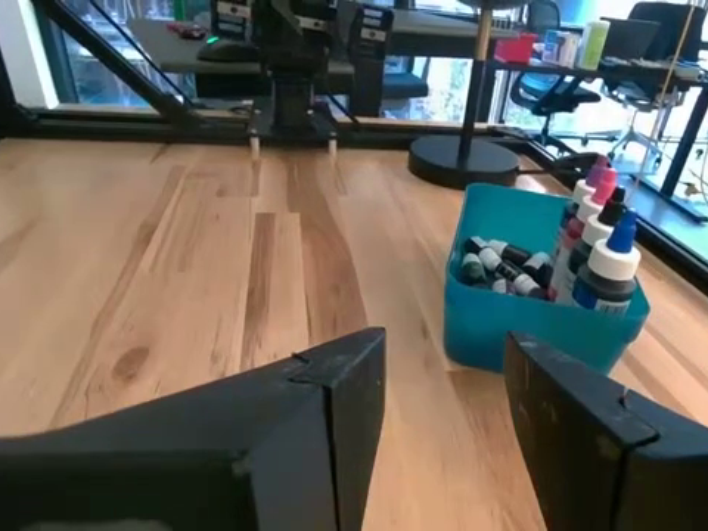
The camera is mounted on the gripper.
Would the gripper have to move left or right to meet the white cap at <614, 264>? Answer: Going by the photo, right.
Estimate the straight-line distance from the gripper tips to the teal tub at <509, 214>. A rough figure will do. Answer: 36 cm from the fingertips.
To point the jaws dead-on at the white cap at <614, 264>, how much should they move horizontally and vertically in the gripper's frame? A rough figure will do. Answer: Shift 11 cm to the right and 4 cm down.
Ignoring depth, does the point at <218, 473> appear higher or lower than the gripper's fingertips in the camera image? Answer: The point at <218, 473> is lower in the camera image.
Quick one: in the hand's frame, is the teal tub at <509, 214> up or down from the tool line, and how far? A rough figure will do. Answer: The up/down offset of the teal tub at <509, 214> from the tool axis, in the gripper's frame, is 6 cm down.
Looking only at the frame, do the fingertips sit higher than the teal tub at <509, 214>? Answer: No.
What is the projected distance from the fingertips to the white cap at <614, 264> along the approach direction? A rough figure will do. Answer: 17 cm.
